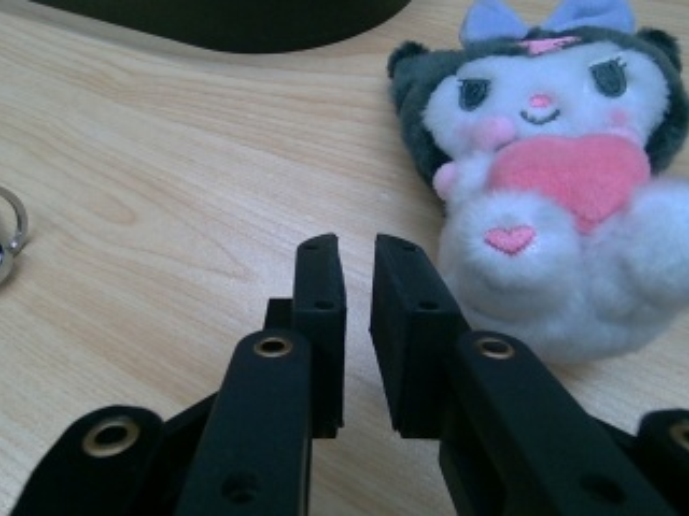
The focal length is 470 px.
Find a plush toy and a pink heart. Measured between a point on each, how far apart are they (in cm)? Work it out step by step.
Plush toy: pixel (591, 241), depth: about 8.9 cm
Pink heart: pixel (509, 239), depth: about 8.8 cm
Offset across the image: about 1.6 cm
Depth offset = 8.9 - 8.8 = 0.1 cm
Total distance = sqrt(offset across the image^2 + depth offset^2) = sqrt(1.6^2 + 0.1^2) = 1.6 cm
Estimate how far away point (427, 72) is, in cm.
13.8
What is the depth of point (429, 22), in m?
0.216
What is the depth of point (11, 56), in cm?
22.8
